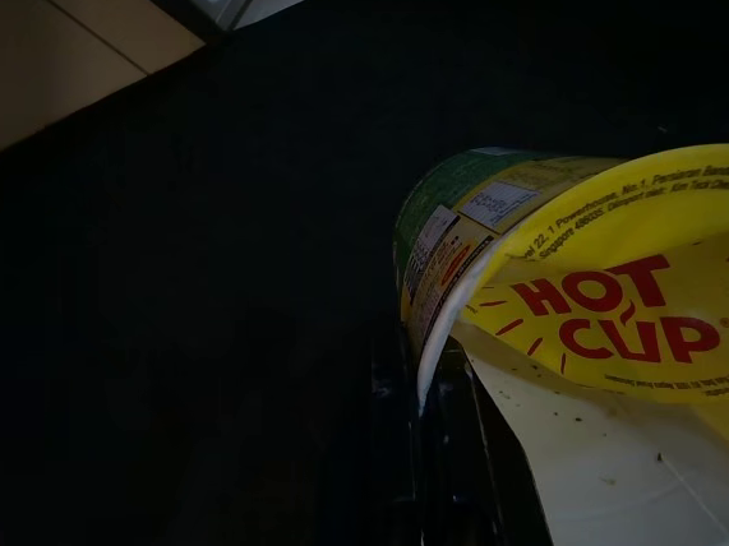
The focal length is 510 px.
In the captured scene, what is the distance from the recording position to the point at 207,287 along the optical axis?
603 mm

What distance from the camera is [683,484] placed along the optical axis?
117mm

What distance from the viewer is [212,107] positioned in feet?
1.90

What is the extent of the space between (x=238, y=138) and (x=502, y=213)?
0.55 meters

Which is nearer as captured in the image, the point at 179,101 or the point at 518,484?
the point at 518,484

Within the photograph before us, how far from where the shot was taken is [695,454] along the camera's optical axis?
0.12m

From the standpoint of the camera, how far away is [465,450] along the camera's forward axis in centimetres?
6.9

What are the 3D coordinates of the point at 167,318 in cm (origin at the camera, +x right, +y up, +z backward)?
(-23.2, -5.4, -60.6)

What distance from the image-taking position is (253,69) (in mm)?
576

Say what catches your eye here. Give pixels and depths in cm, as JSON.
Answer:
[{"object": "noodle cup", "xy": [576, 341], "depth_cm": 13.5}]

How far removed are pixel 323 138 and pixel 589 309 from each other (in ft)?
1.63

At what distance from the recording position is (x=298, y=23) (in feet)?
1.87

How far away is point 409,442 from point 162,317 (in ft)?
1.93

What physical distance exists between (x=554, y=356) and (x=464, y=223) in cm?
6.4

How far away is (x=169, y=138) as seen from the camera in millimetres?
584

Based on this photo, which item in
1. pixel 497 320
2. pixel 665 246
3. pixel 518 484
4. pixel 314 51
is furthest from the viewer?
pixel 314 51

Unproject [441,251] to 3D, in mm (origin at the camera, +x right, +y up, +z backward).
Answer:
(15, 4, -97)

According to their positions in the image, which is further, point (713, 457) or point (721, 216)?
point (713, 457)
